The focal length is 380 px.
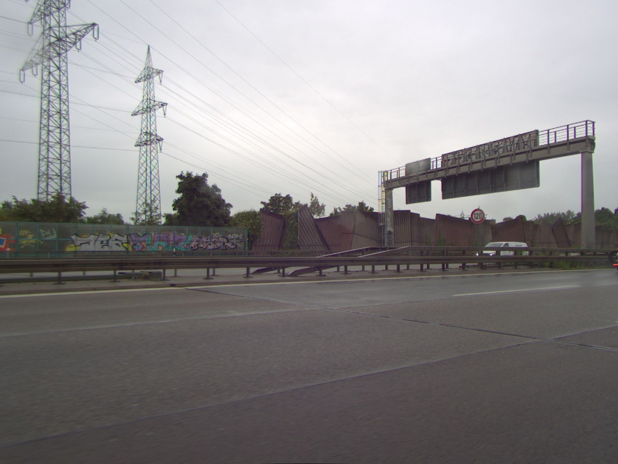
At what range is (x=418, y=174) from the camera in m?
37.2

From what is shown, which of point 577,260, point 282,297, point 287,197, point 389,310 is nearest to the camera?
point 389,310

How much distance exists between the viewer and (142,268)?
11603 mm

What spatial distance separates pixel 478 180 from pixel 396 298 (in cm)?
2743

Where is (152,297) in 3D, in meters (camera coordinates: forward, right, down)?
(8.13, -3.35, 1.36)

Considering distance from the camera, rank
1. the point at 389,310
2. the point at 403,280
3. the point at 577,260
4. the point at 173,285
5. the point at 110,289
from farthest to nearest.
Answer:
the point at 577,260, the point at 403,280, the point at 173,285, the point at 110,289, the point at 389,310

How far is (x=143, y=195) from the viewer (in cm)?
3681

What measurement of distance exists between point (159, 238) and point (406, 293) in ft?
82.3

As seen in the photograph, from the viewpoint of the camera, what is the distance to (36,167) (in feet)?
154

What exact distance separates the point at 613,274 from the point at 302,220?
2602 cm

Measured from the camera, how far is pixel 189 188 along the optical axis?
3629 cm

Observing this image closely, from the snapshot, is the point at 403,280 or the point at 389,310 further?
the point at 403,280

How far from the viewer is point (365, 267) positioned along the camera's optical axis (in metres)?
17.1

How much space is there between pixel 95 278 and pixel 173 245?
20416 mm

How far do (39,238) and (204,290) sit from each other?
23583mm

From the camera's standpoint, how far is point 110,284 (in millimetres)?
10003

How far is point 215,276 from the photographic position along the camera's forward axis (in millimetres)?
11796

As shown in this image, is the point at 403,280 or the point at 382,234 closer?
the point at 403,280

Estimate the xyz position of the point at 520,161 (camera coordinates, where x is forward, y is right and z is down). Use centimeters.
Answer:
(2938, 1631, -519)

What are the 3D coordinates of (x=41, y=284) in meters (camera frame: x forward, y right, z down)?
(9.58, -6.76, 1.28)

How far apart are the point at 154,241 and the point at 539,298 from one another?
2734 centimetres

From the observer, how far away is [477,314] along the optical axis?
7187 millimetres

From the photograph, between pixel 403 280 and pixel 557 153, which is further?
pixel 557 153
